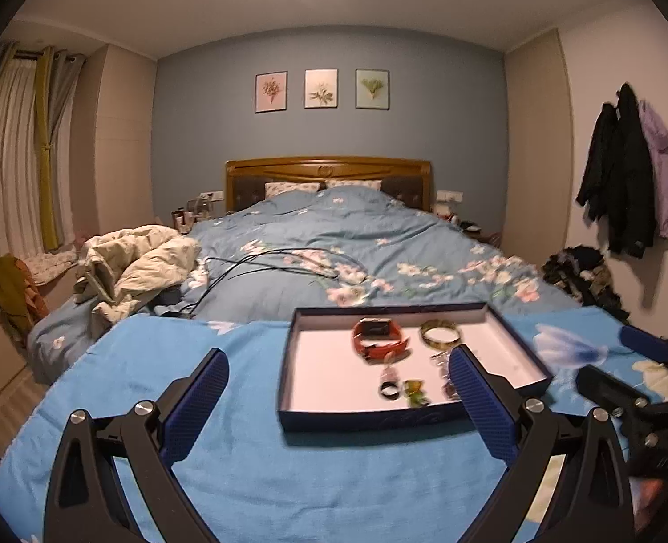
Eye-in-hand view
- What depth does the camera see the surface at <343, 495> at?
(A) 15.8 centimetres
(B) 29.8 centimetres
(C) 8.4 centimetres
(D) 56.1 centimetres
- (A)
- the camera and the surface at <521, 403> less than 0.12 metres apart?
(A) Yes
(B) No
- (A)
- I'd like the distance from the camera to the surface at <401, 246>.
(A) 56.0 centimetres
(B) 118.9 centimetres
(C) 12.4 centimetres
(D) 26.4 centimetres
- (B)
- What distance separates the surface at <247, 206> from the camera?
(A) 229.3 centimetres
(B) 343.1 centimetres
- (A)
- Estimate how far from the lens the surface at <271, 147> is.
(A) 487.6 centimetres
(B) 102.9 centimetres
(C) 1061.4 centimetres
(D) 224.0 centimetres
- (D)
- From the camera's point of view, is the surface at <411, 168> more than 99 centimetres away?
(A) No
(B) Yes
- (B)
